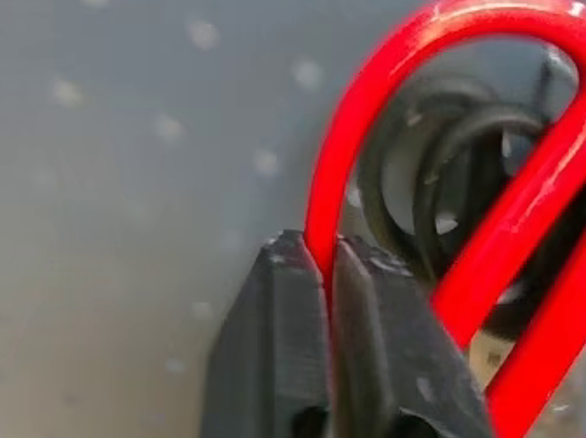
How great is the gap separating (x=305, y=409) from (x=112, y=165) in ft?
0.310

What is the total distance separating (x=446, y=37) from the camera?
0.104 metres

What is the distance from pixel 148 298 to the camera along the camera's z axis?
0.174 meters

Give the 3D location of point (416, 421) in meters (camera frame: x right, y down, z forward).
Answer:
(0.013, 0.022, 0.073)

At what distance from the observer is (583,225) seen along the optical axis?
114 mm

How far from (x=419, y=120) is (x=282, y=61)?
0.033 metres

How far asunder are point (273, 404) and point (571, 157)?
0.061 metres

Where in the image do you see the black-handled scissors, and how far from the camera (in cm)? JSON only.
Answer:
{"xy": [459, 178], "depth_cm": 11.8}

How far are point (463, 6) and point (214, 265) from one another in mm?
92

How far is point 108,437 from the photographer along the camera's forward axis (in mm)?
203

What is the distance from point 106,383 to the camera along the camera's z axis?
0.191 meters

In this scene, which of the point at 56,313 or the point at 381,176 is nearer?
the point at 381,176

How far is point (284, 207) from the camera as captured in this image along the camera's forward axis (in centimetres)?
16.1

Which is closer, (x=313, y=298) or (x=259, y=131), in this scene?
(x=313, y=298)

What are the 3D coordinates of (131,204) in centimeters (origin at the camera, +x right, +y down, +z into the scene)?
(-3.8, -0.3, 15.9)

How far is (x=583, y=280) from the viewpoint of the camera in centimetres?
10.9

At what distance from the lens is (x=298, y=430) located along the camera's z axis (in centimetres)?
7.5

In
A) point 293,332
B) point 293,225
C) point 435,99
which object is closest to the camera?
point 293,332
